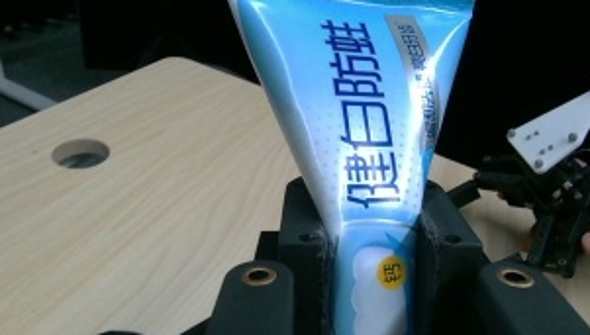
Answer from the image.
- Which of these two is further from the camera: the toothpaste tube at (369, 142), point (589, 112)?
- Point (589, 112)
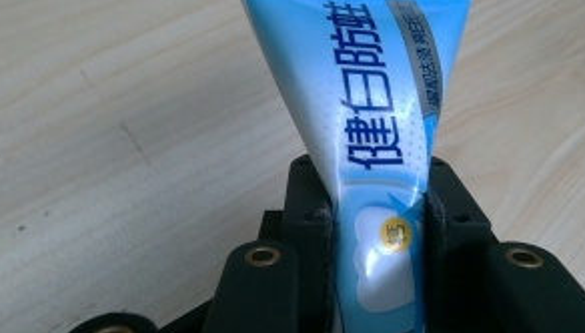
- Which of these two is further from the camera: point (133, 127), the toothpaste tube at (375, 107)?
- Point (133, 127)
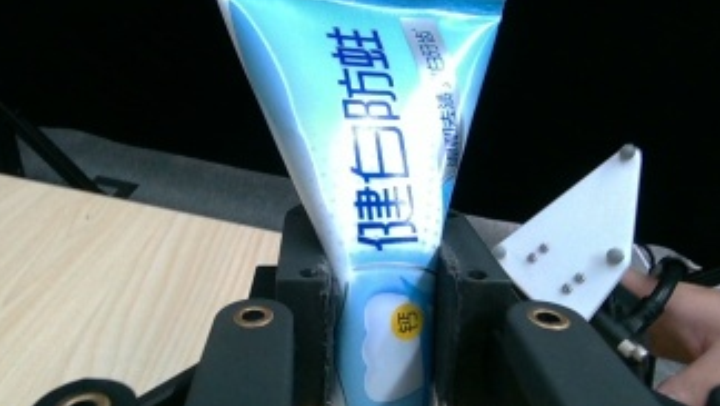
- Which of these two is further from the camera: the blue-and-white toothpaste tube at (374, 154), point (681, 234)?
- Point (681, 234)
